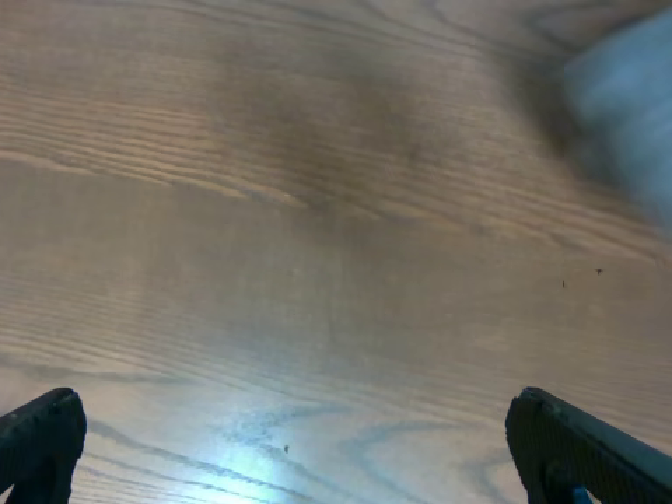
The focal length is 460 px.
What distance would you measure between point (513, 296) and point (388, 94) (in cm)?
23.9

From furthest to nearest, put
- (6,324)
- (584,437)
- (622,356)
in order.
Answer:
(622,356), (6,324), (584,437)

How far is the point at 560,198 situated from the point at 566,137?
6.6cm

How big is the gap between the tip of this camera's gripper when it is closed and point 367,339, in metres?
0.345

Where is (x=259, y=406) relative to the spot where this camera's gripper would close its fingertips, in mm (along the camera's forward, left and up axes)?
(321, 62, -109)

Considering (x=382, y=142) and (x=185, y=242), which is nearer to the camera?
(x=185, y=242)

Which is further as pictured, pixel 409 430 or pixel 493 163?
pixel 493 163

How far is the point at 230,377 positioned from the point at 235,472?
0.277 feet

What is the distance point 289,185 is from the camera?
456 millimetres

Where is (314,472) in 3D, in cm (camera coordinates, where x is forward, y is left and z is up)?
(41.0, 2.0, -20.0)

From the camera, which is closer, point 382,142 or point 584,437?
point 584,437

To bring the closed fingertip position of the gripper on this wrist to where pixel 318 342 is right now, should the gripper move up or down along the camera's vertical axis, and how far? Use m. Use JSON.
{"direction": "down", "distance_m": 0.052}

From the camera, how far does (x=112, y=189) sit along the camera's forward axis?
0.441 m

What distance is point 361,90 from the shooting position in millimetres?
480

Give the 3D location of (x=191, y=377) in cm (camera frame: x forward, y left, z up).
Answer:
(41.5, 13.6, -11.7)

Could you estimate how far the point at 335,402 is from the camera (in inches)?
16.61

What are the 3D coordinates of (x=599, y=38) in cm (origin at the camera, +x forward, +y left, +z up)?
(51.2, -28.4, 23.1)

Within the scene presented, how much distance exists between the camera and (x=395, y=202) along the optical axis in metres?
0.461

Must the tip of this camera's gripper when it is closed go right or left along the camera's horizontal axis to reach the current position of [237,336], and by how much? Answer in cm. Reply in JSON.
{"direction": "left", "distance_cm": 8.5}

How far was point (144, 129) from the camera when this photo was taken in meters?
0.455

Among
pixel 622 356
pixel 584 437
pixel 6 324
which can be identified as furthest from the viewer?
pixel 622 356

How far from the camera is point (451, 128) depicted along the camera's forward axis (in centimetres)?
48.0

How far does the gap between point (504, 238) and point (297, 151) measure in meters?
0.223

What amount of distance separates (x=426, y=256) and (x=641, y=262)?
8.35 inches

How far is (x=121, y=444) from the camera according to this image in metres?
0.400

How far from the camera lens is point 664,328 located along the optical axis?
0.457 metres

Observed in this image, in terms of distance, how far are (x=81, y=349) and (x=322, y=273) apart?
24.1cm
